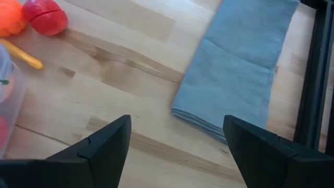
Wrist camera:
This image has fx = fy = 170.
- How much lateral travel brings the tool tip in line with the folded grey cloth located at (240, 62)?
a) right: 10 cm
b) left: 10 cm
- a)
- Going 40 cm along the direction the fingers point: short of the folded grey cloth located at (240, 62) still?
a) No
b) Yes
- a)
